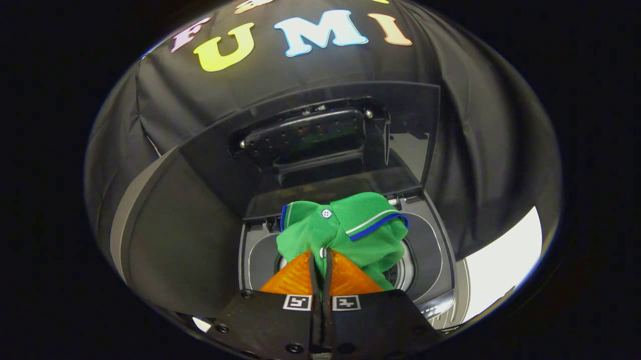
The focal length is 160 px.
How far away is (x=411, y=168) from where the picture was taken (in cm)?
24.4

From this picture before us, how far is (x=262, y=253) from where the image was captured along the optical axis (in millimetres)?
269

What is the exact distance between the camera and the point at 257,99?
58.2 centimetres

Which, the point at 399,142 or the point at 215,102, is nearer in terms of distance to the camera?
the point at 399,142

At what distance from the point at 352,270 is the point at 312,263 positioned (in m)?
0.031

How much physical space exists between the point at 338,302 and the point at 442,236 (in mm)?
230

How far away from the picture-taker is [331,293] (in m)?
0.075

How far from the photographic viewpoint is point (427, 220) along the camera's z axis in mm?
234

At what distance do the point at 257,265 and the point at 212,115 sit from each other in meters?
0.775

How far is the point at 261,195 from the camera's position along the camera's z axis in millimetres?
269

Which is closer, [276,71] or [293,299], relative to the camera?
[293,299]

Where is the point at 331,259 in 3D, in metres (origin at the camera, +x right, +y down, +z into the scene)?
(0.005, 0.064, 0.115)

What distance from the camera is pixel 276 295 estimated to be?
0.210 feet

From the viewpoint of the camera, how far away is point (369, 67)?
1.677 ft

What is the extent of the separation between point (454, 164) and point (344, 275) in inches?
35.97

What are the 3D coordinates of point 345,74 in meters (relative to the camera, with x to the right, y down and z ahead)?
(0.086, -0.549, 0.538)

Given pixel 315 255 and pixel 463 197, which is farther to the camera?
pixel 463 197
